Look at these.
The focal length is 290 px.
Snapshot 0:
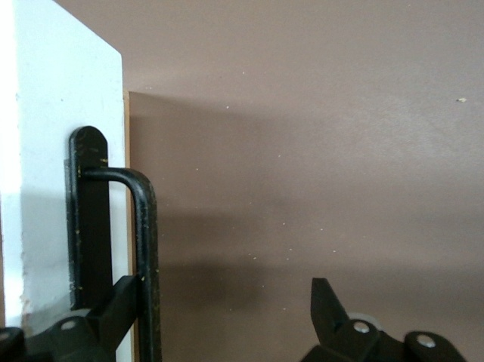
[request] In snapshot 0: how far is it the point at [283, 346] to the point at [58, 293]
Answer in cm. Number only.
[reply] 23.4
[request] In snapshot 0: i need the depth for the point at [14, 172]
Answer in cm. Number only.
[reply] 11.9
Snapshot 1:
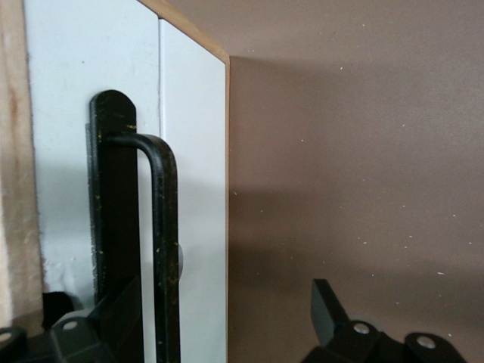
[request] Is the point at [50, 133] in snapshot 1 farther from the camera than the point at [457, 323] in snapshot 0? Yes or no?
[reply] No.
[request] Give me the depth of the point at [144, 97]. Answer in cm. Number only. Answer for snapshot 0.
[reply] 30.4
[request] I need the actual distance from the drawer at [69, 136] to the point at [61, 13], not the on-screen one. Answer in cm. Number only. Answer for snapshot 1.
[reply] 4.9
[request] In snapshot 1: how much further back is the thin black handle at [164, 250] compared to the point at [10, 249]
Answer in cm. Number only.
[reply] 3.2
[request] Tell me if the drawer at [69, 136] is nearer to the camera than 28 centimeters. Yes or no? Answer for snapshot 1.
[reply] Yes.
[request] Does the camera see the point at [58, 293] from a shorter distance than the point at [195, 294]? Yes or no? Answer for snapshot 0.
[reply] Yes.
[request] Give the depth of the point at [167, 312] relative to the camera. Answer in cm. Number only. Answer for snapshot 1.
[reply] 14.1
